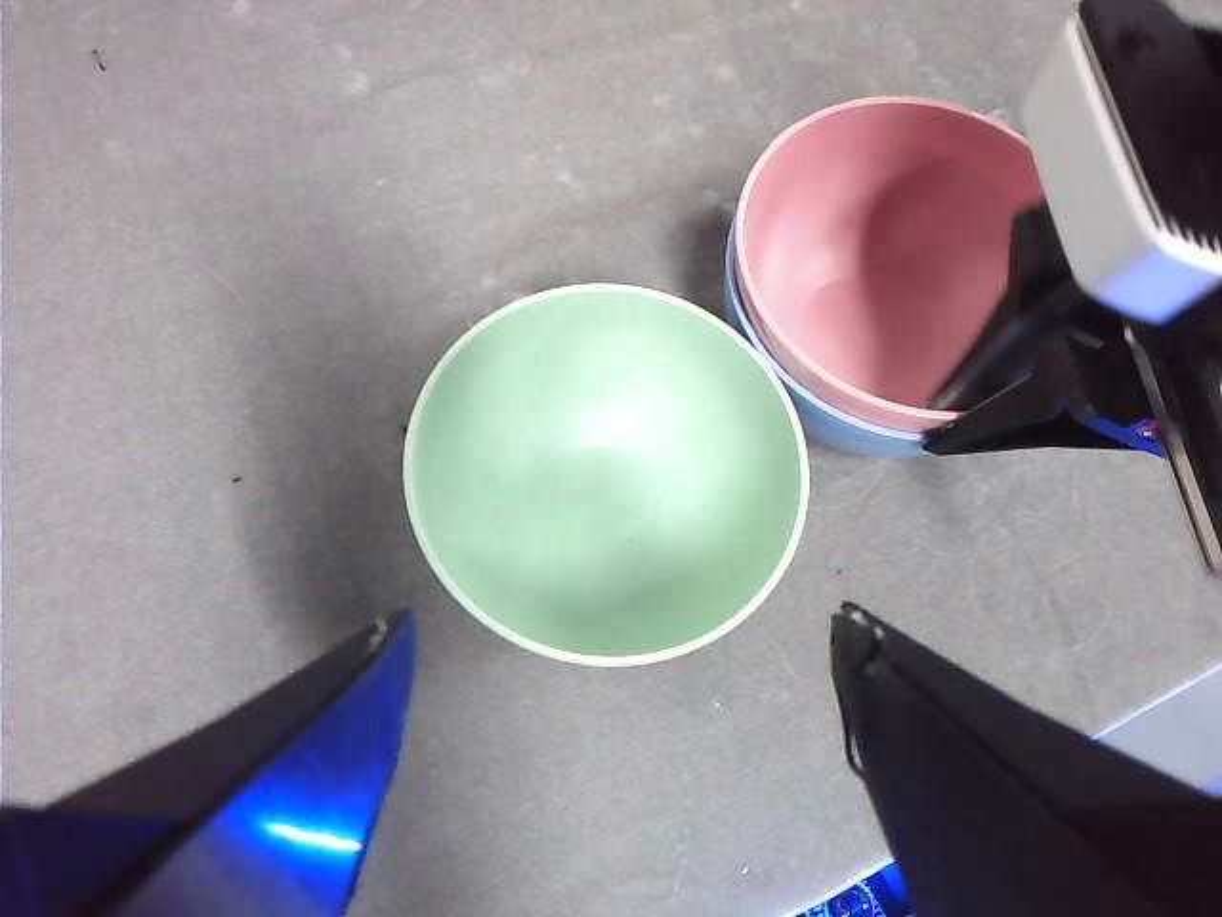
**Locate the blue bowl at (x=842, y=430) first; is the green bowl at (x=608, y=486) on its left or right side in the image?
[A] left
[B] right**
A

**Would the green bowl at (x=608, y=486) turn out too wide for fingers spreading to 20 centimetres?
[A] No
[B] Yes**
A

